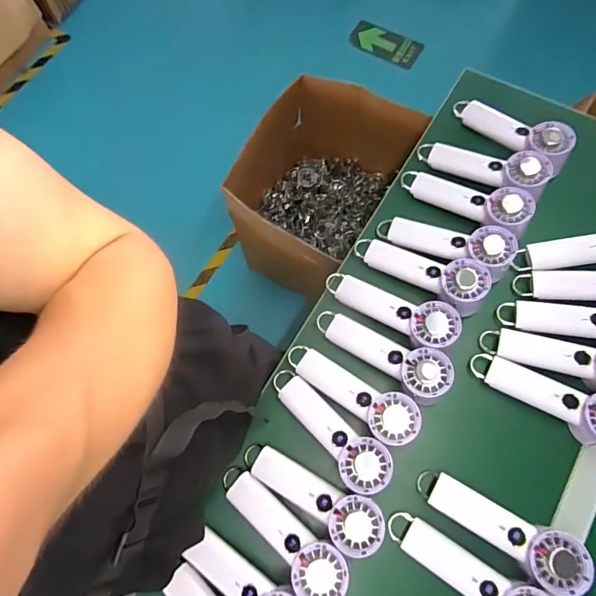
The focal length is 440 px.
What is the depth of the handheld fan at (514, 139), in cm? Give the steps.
Edge pixels: (455, 103), (564, 163)
Real size ~ 19.8 cm
Size in pixels = sqrt((564 - 455)**2 + (163 - 103)**2) = 124 px
Distance = focal length * real size / size in pixels = 440 * 19.8 / 124 = 70.3 cm
